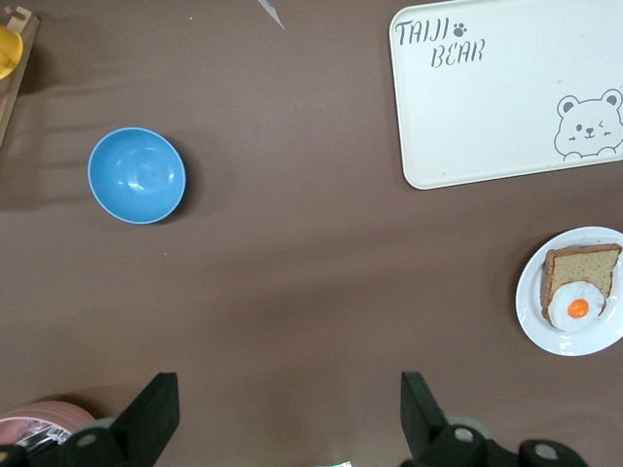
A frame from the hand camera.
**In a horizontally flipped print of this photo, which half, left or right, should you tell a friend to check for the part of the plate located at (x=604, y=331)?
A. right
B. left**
B

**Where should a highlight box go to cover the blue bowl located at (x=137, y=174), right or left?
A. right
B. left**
B

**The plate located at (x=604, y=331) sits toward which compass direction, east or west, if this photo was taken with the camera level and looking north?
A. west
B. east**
B

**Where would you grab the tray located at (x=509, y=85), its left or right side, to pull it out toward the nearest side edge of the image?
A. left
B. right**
B

